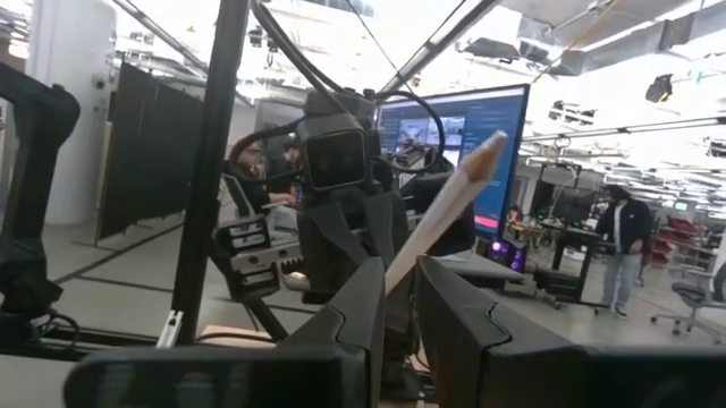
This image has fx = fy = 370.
Input: In the wrist image, what vertical offset does the white pencil at (462,187) have from the end effector's pointing axis?
A. 0.030m up B. 0.030m down
Output: A.
Input: distance left right from fingers to the white pencil at (462,187)?
Output: 0.012m to the right
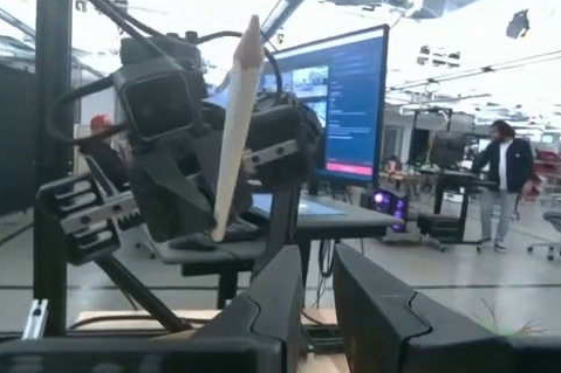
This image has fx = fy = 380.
Input: In the wrist image, what vertical offset does the white pencil at (248,54) have from the end effector's pointing axis?
A. 0.055m up B. 0.055m down
Output: A.
Input: distance left right from fingers to the white pencil at (248,54)?
Output: 0.017m to the left
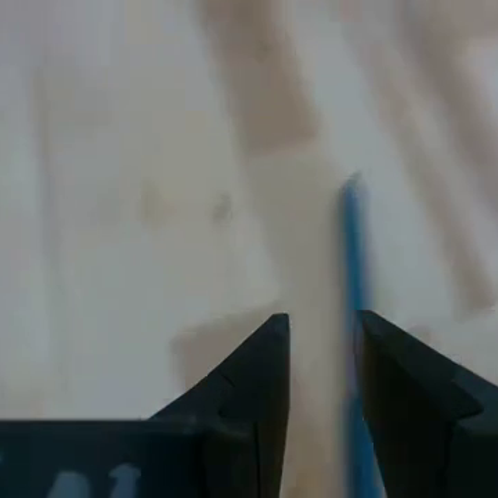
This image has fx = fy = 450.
Input: In the wrist image, what vertical offset does the blue pen at (361,472) have from the end effector's pointing axis?
A. 0.075m up B. 0.075m down
Output: B.
Input: distance left right from fingers to the blue pen at (361,472)?
A. 0.020m to the right B. 0.020m to the left
Output: A.
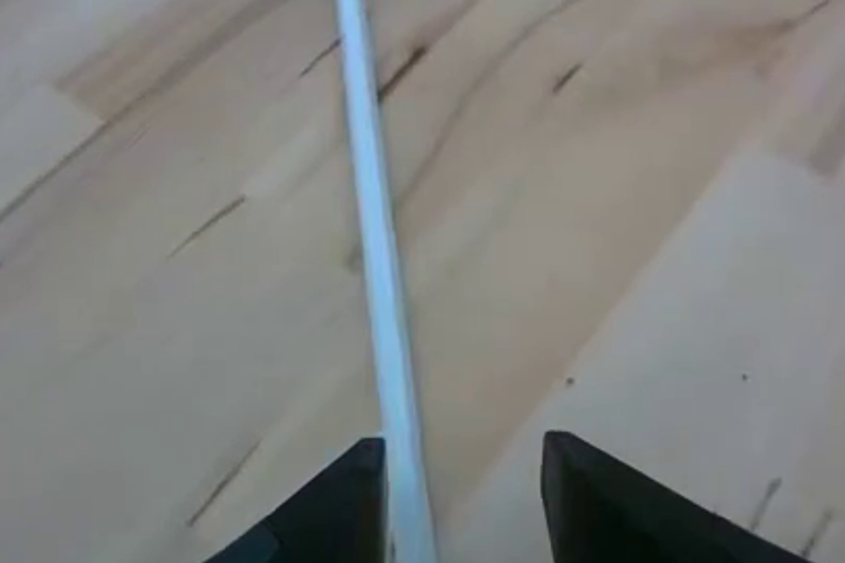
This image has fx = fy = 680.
Input: In the wrist image, what vertical offset does the white pencil at (407,493) have from the end effector's pointing axis?
Output: 0.017m down
Input: distance left right from fingers to the white pencil at (407,493)?
Output: 0.008m to the left
